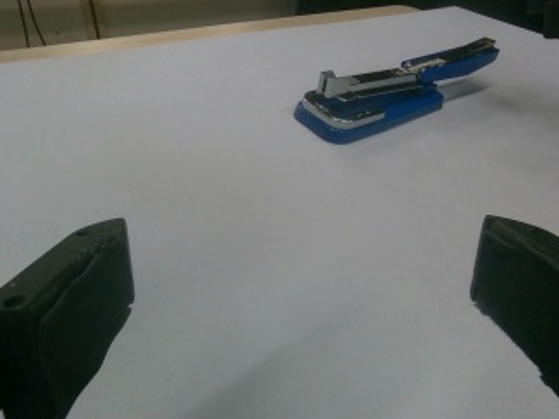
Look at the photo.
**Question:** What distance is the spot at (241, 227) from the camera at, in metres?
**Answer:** ~0.206m.

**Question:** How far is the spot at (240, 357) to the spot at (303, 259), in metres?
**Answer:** ~0.061m.

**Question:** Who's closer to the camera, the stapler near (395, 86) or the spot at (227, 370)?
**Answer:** The spot at (227, 370).

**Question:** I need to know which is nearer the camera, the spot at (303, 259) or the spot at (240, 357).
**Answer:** The spot at (240, 357).

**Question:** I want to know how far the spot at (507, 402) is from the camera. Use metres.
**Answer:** ~0.151m.

